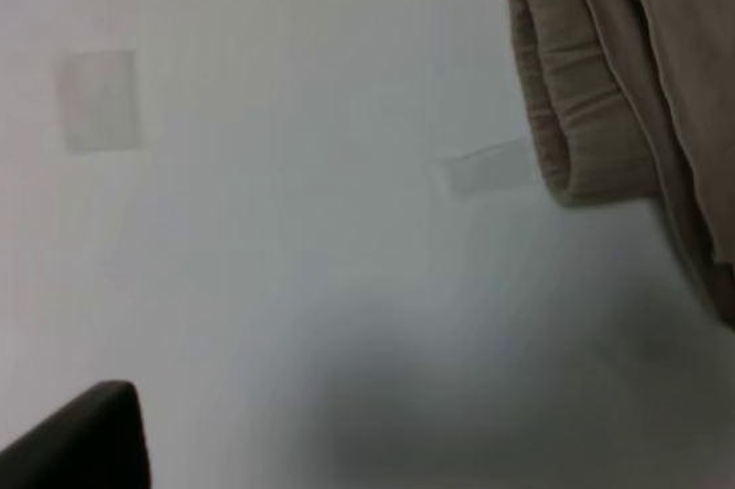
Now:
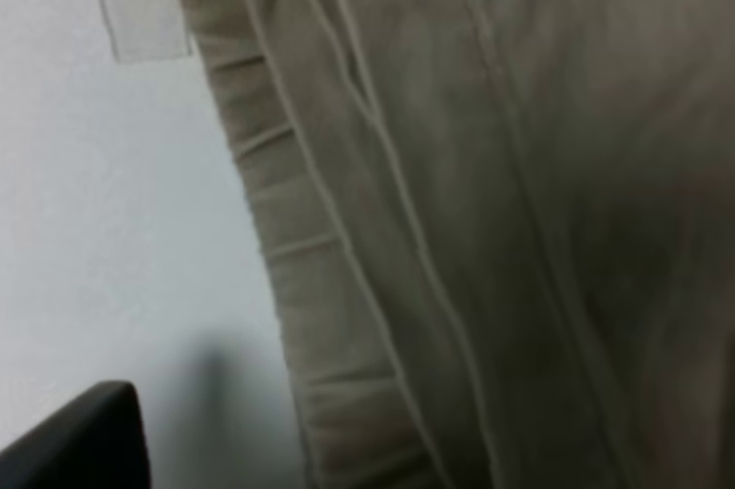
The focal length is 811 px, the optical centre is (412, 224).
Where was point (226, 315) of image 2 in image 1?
[480, 42]
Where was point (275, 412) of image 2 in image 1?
[508, 99]
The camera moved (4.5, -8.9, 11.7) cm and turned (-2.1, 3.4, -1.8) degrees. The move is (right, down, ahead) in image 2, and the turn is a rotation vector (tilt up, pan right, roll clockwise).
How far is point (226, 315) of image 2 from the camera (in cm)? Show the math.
Same point in image 1: (480, 42)
Lens distortion: small
Without the rotation = (480, 42) rotated by (2.1, -3.4, 1.8) degrees = (438, 13)
Disparity in y = 13 - 315 = -302 px
Pixels from centre = 13 - 224 = -211 px
Depth = (focal length × move down - pixels from centre × move ahead) / disparity = (811 × (-8.9) - (-211) × 11.7) / (-302) = (-7217.9 - (-2468.7)) / (-302) = -4749.2 / (-302) = 15.7 cm
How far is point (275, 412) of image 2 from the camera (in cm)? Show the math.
Same point in image 1: (508, 99)
Lens distortion: small
Without the rotation = (508, 99) rotated by (2.1, -3.4, 1.8) degrees = (464, 71)
Disparity in y = 71 - 412 = -341 px
Pixels from centre = 71 - 224 = -153 px
Depth = (focal length × move down - pixels from centre × move ahead) / disparity = (811 × (-8.9) - (-153) × 11.7) / (-341) = (-7217.9 - (-1790.1)) / (-341) = -5427.8 / (-341) = 15.9 cm
